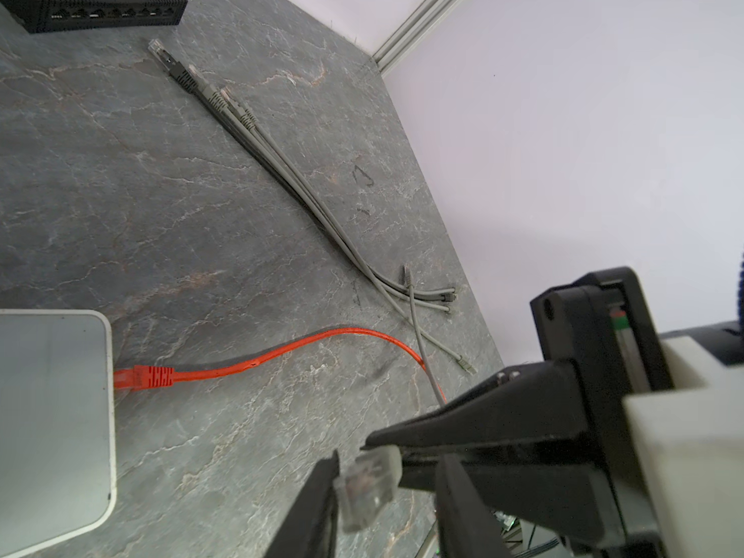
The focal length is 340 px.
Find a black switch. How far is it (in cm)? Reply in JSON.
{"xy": [84, 6], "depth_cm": 25.1}
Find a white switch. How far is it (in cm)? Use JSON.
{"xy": [5, 441], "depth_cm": 15.3}
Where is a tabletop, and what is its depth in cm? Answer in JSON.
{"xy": [48, 168], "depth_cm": 21.9}
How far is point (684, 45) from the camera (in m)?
0.53
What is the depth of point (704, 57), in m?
0.52
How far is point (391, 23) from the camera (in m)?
0.72
